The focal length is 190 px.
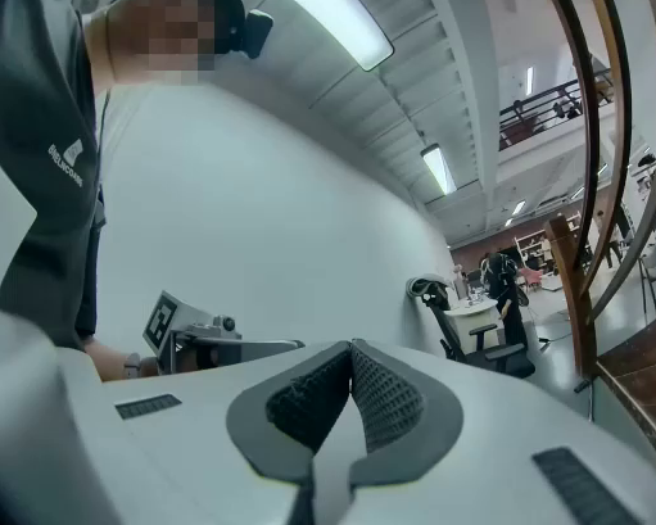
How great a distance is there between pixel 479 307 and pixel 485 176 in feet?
7.134

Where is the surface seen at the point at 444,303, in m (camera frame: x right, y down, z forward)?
(0.797, 0.300, 1.194)

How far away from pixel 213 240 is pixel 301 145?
83.8cm

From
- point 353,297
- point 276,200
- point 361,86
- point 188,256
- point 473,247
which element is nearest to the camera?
point 188,256

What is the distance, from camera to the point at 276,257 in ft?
2.478

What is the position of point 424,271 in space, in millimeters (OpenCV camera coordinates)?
(1095, 119, 2057)

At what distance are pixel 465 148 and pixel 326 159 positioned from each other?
2.123 meters

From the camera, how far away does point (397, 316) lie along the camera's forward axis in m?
1.295

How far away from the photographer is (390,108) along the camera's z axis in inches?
53.30

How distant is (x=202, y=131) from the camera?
0.612m

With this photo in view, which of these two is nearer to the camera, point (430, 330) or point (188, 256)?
point (188, 256)

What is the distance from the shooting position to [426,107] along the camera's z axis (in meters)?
1.349

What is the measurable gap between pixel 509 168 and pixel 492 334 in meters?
2.976

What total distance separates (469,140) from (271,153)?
248.0 centimetres

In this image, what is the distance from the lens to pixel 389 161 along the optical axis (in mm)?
2094

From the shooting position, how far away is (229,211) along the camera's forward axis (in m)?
0.652

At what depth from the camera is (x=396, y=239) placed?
1716 mm

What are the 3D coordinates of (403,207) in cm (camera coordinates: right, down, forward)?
(94.9, -69.0, 225.1)

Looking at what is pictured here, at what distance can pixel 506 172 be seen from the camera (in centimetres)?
237.0

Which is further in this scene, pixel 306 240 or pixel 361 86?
pixel 361 86

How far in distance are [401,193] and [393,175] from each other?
0.282 metres

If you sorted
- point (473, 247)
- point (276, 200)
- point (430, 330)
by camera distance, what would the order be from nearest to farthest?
point (276, 200) < point (430, 330) < point (473, 247)
